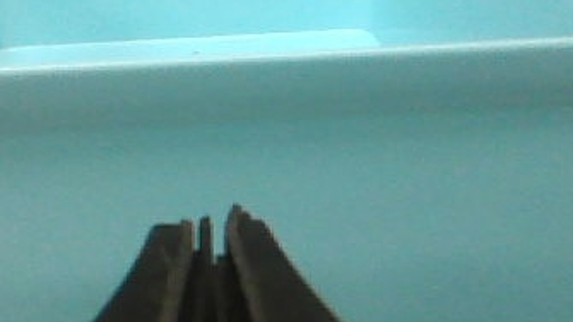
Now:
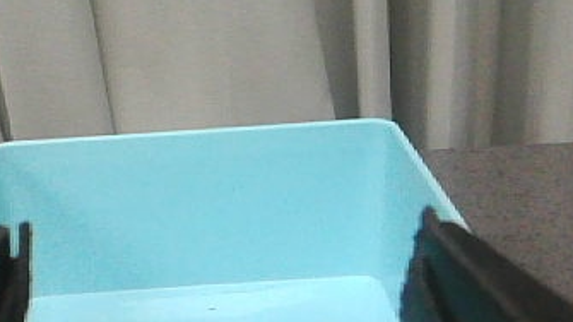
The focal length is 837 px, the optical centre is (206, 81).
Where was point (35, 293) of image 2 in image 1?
[7, 43]
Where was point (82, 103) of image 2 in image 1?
out of view
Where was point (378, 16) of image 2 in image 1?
out of view
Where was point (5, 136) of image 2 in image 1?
out of view
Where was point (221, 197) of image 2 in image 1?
out of view
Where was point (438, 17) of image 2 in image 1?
out of view
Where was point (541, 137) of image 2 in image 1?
out of view
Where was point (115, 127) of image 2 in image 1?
out of view
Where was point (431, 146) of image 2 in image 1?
out of view
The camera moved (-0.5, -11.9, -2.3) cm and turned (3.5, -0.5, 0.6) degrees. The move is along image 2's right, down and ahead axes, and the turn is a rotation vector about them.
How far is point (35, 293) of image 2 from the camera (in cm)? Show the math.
Same point in image 1: (7, 43)
Lens distortion: small
With the camera's turn undone = (7, 43) rotated by (-3.5, 0.5, -0.6) degrees = (15, 96)
Disparity in y = 96 − 293 = -197 px
Pixels from centre = 96 − 81 = 15 px
Depth = (focal length × move down − pixels from centre × move ahead) ÷ disparity = (837 × (-11.9) − 15 × (-2.3)) ÷ (-197) = (-9960.3 − (-34.5)) ÷ (-197) = -9925.8 ÷ (-197) = 50.4 cm
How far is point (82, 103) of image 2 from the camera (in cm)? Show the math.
Same point in image 1: out of view, so can't triangulate
Depth by eye ≈ 68.2 cm
